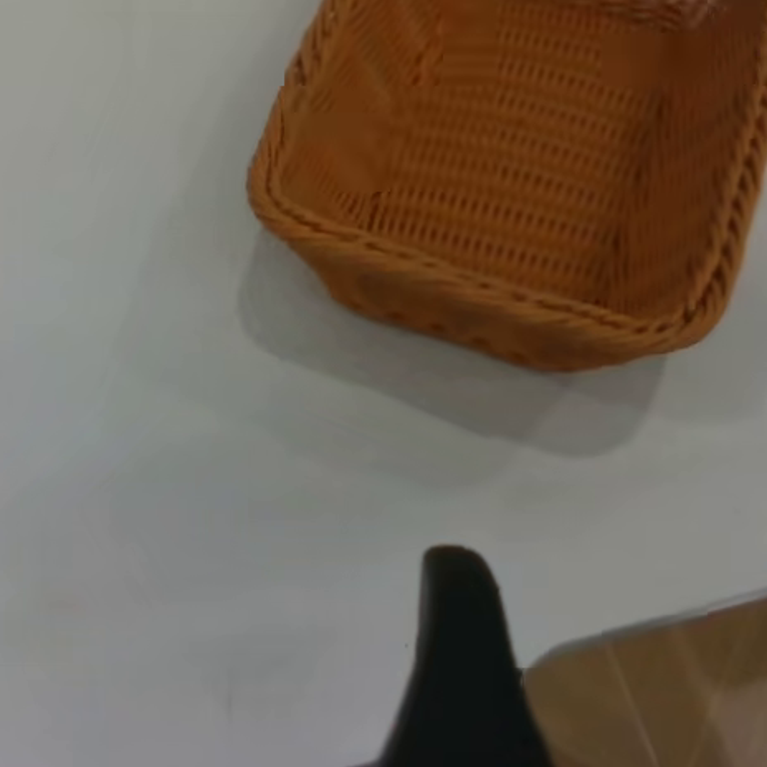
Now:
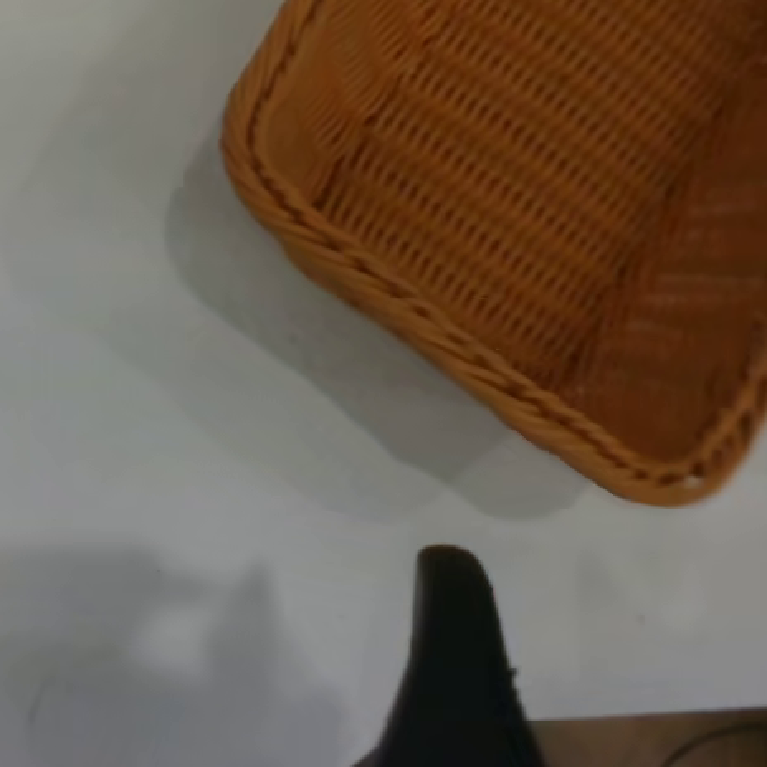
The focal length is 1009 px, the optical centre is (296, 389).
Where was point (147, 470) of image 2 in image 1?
[267, 488]
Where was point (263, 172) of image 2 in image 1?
[283, 207]
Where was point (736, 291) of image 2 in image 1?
[695, 205]
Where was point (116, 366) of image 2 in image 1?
[224, 417]
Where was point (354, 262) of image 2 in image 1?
[365, 245]
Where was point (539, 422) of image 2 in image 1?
[544, 316]
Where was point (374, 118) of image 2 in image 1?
[379, 191]
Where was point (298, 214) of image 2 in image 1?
[315, 225]
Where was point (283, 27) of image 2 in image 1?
[276, 118]
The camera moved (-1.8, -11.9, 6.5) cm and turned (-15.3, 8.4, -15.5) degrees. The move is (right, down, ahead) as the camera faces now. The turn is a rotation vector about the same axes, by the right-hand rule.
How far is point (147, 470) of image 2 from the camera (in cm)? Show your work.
Match in image 1: (267, 488)
Lens distortion: small
Corrected for the turn = (267, 488) rotated by (15.3, -8.4, 15.5) degrees = (128, 187)
Parallax in y = 187 - 470 = -283 px
Pixels from centre = 187 - 389 = -202 px
Depth = (focal length * move down - pixels from centre * move ahead) / parallax = (1009 * (-11.9) - (-202) * 6.5) / (-283) = (-12007.1 - (-1313)) / (-283) = -10694.1 / (-283) = 37.8 cm
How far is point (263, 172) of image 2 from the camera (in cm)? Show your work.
Match in image 1: (283, 207)
Lens distortion: small
Corrected for the turn = (283, 207) rotated by (15.3, -8.4, 15.5) degrees = (220, -111)
Parallax in y = -111 - 172 = -283 px
Pixels from centre = -111 - 389 = -500 px
Depth = (focal length * move down - pixels from centre * move ahead) / parallax = (1009 * (-11.9) - (-500) * 6.5) / (-283) = (-12007.1 - (-3250)) / (-283) = -8757.1 / (-283) = 30.9 cm
